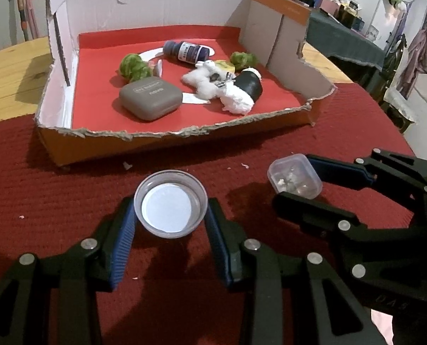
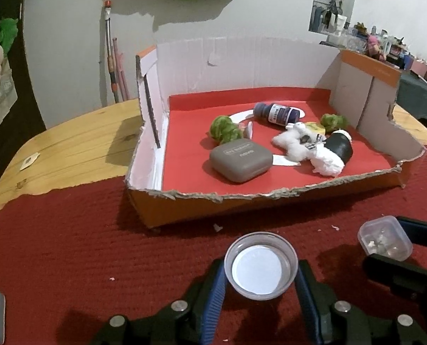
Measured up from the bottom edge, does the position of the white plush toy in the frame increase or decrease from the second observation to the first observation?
Increase
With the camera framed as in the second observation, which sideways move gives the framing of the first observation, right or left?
Right
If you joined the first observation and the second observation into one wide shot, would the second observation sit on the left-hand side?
Yes
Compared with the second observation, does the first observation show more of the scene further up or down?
Down
